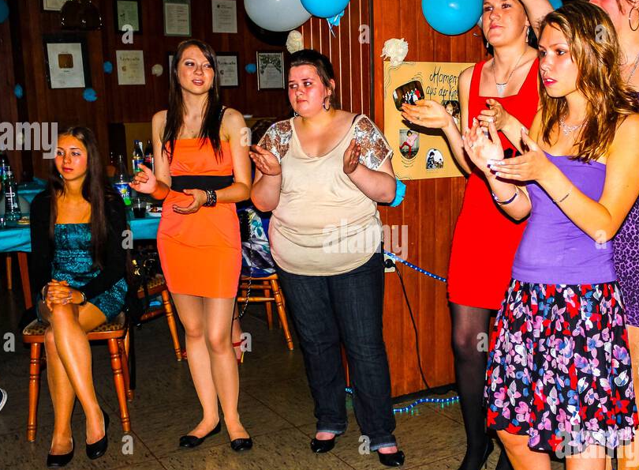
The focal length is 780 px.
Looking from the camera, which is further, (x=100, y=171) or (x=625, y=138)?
(x=100, y=171)

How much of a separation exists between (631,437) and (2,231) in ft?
12.6

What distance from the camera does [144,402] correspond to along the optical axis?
13.5ft

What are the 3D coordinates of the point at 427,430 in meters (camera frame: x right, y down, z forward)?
(0.50, 0.90, 3.55)

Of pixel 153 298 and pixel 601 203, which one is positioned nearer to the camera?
pixel 601 203

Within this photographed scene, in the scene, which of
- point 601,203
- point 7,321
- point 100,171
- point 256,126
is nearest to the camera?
point 601,203

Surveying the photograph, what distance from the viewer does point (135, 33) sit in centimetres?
946

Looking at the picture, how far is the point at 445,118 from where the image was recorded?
219cm

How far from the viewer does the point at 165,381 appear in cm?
447

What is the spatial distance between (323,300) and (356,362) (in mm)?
295

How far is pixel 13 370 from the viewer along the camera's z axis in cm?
473

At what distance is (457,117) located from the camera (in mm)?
3840

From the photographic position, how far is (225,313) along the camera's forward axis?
339 centimetres

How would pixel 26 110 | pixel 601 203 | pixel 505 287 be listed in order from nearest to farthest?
pixel 601 203
pixel 505 287
pixel 26 110

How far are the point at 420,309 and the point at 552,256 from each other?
1.89 m

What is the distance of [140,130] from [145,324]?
349 cm

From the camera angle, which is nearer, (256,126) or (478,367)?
(478,367)

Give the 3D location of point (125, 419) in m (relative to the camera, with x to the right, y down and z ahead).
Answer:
(-0.91, 0.87, 3.66)

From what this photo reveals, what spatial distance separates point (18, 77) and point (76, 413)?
5.83 metres

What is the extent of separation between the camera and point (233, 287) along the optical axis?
3394mm

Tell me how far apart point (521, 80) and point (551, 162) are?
724 mm

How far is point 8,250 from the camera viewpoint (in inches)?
191

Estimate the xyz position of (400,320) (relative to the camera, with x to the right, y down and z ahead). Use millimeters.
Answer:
(410, 432, 3914)
